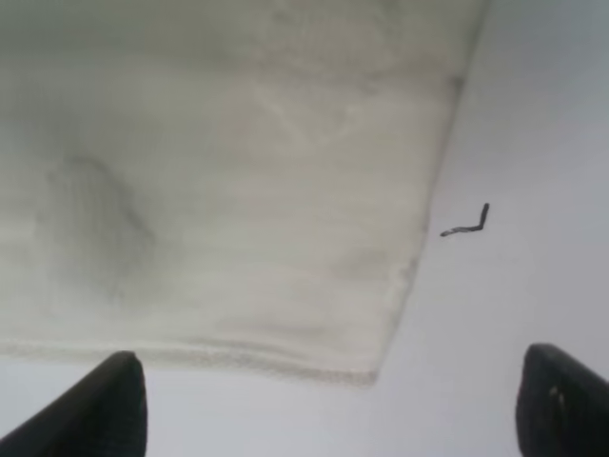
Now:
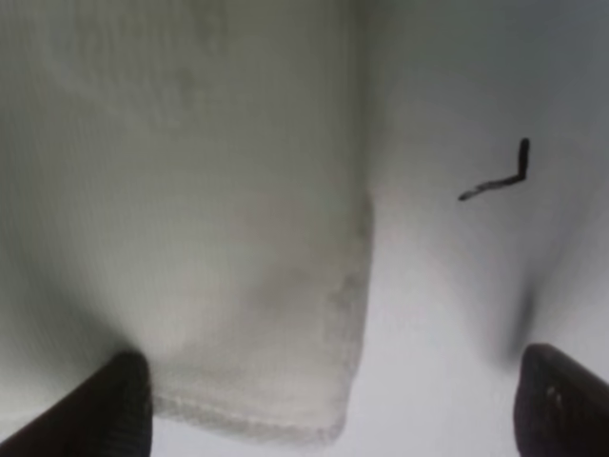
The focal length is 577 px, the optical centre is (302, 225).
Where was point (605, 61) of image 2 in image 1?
[561, 150]
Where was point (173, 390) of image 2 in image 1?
[227, 325]
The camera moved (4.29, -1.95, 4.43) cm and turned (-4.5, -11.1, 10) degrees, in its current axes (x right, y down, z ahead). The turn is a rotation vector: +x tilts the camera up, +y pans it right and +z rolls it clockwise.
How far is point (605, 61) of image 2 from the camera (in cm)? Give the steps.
Same point in image 1: (561, 150)
Lens distortion: small
Corrected for the turn = (561, 150) rotated by (4.5, 11.1, -10) degrees = (691, 31)
Parallax in x = 691 − 605 = 86 px
Pixels from centre = 691 − 302 = 389 px
Depth = (focal length × move right − pixels from centre × move ahead) ÷ parallax = (577 × 4.29 − 389 × 4.43) ÷ 86 = (2475.33 − 1723.27) ÷ 86 = 752.06 ÷ 86 = 8.7 cm
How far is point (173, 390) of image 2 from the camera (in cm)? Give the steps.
Same point in image 1: (227, 325)
Lens distortion: small
Corrected for the turn = (227, 325) rotated by (4.5, 11.1, -10) degrees = (353, 280)
Parallax in x = 353 − 173 = 180 px
Pixels from centre = 353 − 302 = 51 px
Depth = (focal length × move right − pixels from centre × move ahead) ÷ parallax = (577 × 4.29 − 51 × 4.43) ÷ 180 = (2475.33 − 225.93) ÷ 180 = 2249.4 ÷ 180 = 12.5 cm
